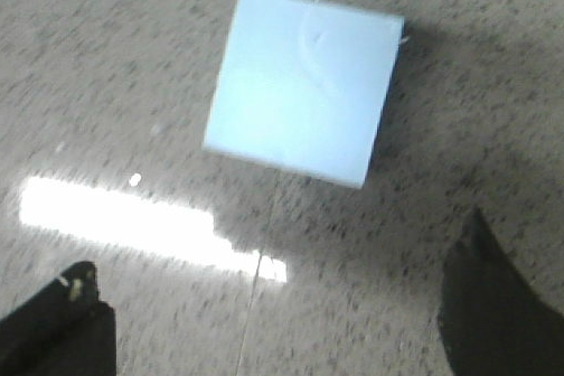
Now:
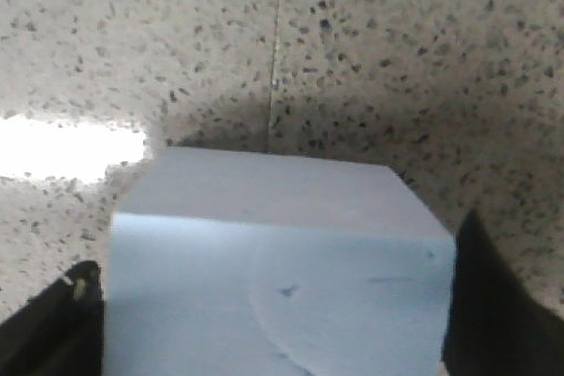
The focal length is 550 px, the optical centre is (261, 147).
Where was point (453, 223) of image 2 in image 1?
[418, 94]
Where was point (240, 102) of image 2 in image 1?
hidden
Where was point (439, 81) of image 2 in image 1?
[416, 7]
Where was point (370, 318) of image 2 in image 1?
[355, 55]
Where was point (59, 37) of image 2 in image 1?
out of view
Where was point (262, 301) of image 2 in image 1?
[304, 40]
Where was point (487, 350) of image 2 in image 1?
on the gripper
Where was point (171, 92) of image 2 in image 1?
out of view
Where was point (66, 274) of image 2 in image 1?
on the gripper
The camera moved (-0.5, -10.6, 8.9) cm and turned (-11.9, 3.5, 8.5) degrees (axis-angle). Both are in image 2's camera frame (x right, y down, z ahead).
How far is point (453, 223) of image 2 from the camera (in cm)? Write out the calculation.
In image 1: (418, 94)
Lens distortion: small
With the camera's turn undone = (418, 94) rotated by (11.9, -3.5, -8.5) degrees = (370, -45)
Shift in y = -45 − 223 = -268 px
Pixels from centre = -45 − 147 = -192 px
Depth = (focal length × move down − pixels from centre × move ahead) / shift = (550 × (-10.6) − (-192) × 8.9) / (-268) = (-5830 − (-1708.8)) / (-268) = -4121.2 / (-268) = 15.4 cm
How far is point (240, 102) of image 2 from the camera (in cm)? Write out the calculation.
In image 1: hidden, so can't triangulate
Estimated depth ≈ 14.9 cm
